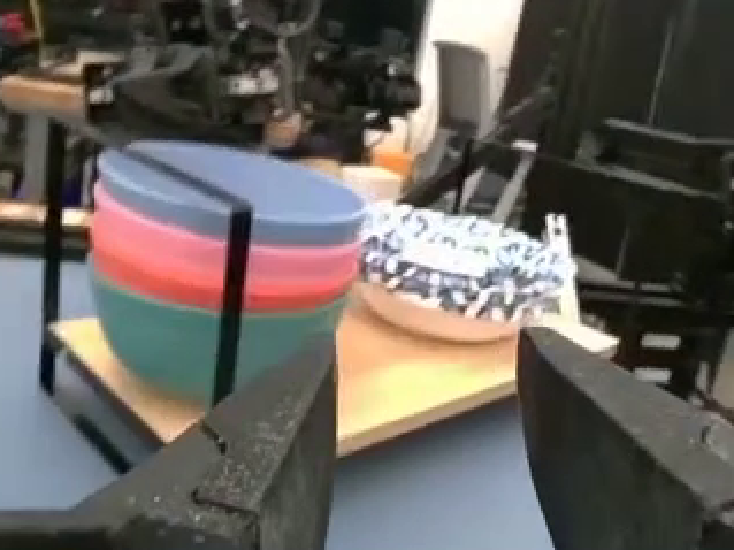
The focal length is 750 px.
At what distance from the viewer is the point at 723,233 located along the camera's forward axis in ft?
2.895

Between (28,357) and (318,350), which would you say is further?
(28,357)

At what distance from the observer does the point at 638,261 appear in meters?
0.871

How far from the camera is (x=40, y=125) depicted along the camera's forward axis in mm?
1787

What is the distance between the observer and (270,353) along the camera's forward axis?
14.92 inches

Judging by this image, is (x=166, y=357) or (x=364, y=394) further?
(x=364, y=394)

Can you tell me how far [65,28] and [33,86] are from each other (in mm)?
2114

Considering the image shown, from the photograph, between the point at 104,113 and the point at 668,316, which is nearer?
the point at 104,113

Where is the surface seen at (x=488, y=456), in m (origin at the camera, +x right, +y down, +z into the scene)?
(0.079, 0.118, 0.496)

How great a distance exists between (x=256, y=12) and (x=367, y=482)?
415mm

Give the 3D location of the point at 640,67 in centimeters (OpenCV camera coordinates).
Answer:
(124.8, -94.7, 335.9)

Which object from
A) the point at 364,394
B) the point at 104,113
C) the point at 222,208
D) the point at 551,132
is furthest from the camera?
the point at 551,132

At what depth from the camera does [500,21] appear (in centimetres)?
369.2

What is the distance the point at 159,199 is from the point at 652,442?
1.012 feet

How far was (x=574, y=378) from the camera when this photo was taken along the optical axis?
8.7cm

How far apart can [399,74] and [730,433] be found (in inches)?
82.14

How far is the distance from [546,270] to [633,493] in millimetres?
505

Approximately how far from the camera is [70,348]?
445 mm

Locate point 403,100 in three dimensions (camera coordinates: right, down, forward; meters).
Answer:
(0.102, -0.494, 2.081)

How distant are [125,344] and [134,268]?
46 millimetres

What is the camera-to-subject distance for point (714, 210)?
86.4 cm

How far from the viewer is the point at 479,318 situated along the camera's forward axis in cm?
53.1

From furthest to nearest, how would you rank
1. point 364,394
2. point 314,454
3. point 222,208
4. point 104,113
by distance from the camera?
point 104,113
point 364,394
point 222,208
point 314,454
